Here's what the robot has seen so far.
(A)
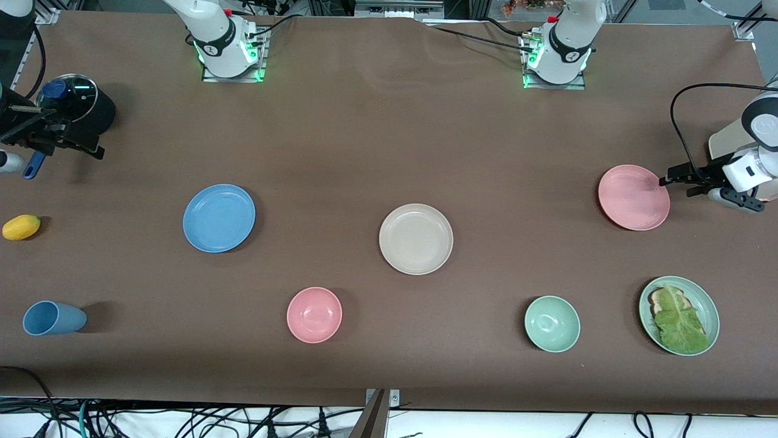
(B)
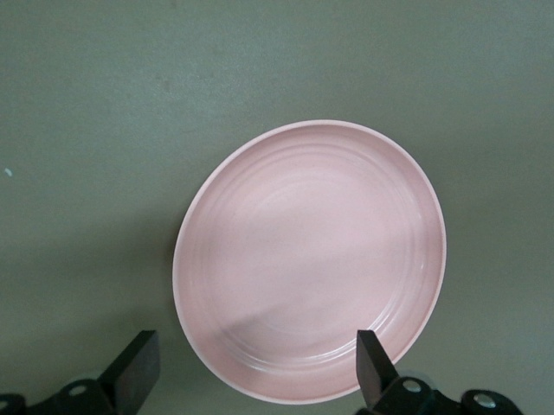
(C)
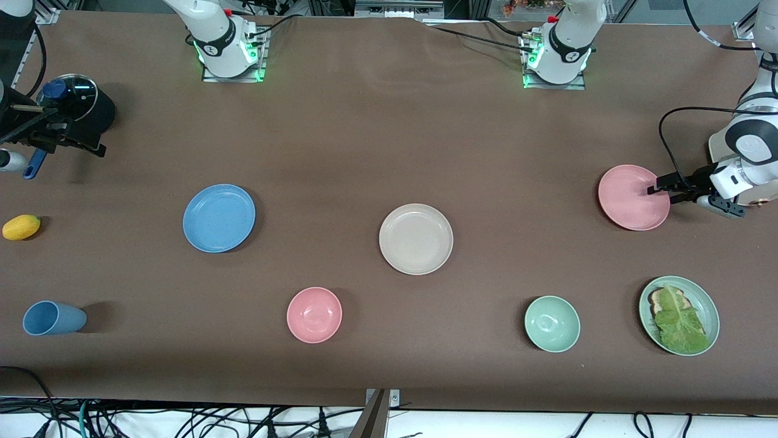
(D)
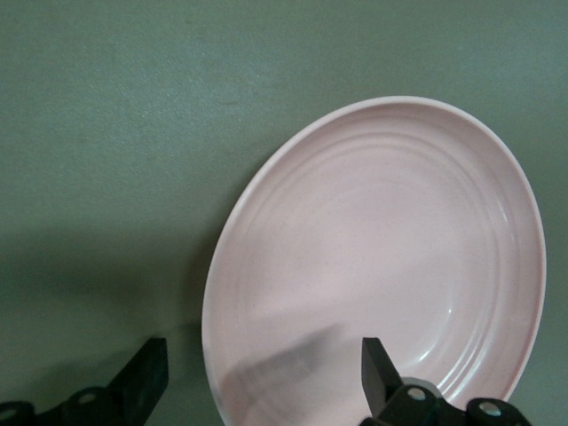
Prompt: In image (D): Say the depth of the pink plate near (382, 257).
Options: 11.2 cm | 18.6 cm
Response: 18.6 cm

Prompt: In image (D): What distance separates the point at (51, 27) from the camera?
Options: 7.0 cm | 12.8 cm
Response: 12.8 cm

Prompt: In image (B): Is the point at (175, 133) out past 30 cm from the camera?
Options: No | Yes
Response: No

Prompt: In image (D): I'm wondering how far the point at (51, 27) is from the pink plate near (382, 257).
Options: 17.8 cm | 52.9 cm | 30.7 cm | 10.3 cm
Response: 17.8 cm

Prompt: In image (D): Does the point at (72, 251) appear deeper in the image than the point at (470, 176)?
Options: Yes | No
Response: No

